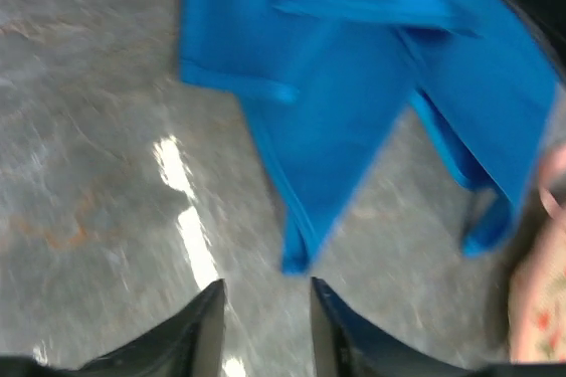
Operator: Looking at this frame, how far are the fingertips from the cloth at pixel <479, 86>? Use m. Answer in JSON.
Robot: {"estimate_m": 0.214}
